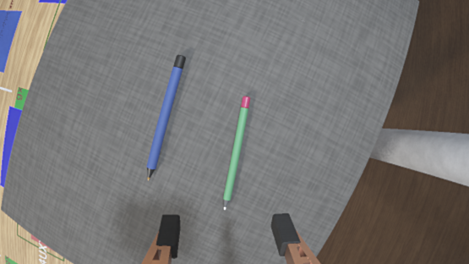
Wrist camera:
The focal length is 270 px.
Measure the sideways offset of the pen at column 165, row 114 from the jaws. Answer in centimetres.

5.1 centimetres to the left.

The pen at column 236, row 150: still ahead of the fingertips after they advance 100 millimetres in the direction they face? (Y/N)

Y.

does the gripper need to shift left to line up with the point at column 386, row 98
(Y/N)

N.

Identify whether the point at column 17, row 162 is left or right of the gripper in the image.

Left.

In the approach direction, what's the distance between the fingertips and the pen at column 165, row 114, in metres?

0.166 metres.

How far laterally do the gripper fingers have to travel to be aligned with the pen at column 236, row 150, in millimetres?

21 millimetres to the right.

